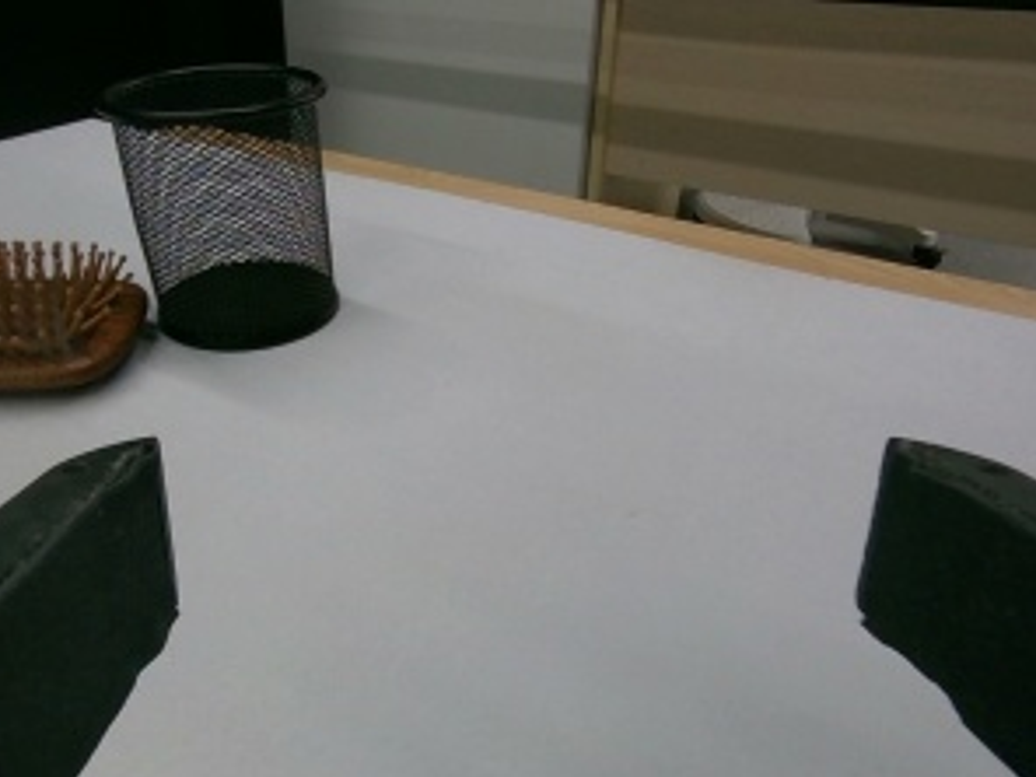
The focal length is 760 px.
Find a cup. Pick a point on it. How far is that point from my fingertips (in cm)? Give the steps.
Where the fingertips would meet: at (505, 463), depth ≈ 11.2 cm
Cup: at (215, 124), depth ≈ 27.1 cm
Forward = object depth − fingertip depth = 27.1 − 11.2 = 15.9 cm
Right of the fingertips ≈ -9.1 cm
Down from the fingertips ≈ -11.2 cm
Distance = √(forward² + right² + down²) = √(15.9² + (-9.1)² + (-11.2)²) = 21.5 cm
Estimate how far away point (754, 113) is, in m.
1.31
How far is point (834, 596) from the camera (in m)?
0.20
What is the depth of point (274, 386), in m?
0.30
